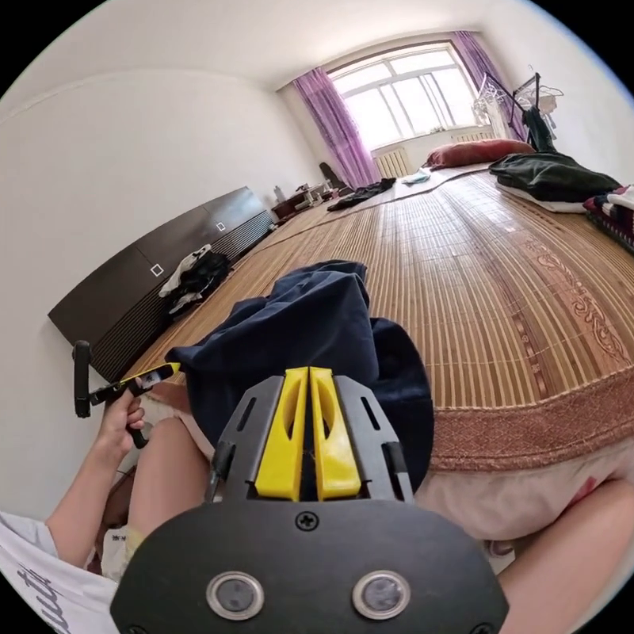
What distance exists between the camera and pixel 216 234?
2175mm

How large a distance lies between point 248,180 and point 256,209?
51.2 cm

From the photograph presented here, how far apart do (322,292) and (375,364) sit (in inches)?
6.51

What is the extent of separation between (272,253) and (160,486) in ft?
4.467

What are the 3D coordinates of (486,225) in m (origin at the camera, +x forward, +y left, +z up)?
(0.510, -0.481, 0.274)

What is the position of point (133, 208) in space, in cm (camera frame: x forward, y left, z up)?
(150.3, 162.8, 102.9)

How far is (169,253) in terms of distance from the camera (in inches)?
68.20

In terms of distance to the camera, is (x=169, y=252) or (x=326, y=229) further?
(x=169, y=252)

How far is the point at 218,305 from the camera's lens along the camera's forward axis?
1.134 m

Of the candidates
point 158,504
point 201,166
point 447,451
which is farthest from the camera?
point 201,166

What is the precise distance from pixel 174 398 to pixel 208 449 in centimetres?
23.7

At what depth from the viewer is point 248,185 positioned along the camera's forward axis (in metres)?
2.742

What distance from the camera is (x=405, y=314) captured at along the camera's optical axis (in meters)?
0.437

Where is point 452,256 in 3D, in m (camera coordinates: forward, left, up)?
(0.520, -0.350, 0.165)

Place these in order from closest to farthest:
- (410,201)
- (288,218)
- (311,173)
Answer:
(410,201) < (288,218) < (311,173)

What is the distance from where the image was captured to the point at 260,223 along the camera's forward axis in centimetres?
273.6

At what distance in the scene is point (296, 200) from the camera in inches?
115.73

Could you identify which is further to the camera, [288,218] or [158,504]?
[288,218]

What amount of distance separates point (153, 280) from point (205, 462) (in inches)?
67.60

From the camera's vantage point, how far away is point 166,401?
59.9 centimetres

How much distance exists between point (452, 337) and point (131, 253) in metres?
2.170

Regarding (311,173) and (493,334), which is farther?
(311,173)

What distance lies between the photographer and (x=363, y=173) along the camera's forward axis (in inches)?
170.15
